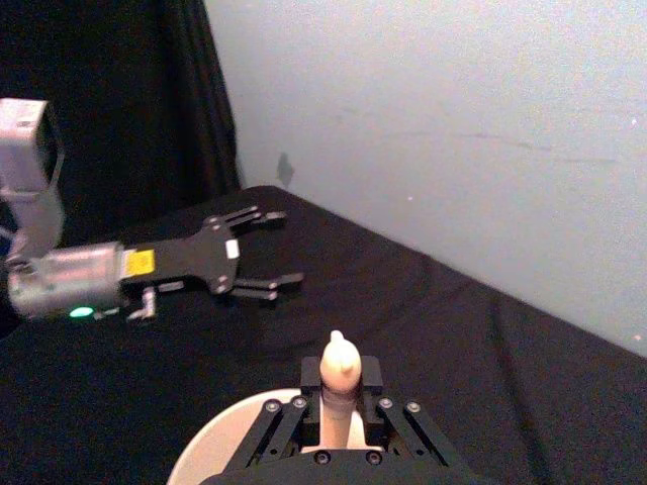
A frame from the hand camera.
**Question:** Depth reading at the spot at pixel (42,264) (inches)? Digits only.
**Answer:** 11.8

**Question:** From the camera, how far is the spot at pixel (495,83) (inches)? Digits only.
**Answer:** 15.5

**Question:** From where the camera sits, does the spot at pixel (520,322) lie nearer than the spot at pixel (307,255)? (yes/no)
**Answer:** Yes

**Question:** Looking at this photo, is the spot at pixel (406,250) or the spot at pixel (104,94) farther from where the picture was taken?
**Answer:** spot at pixel (104,94)

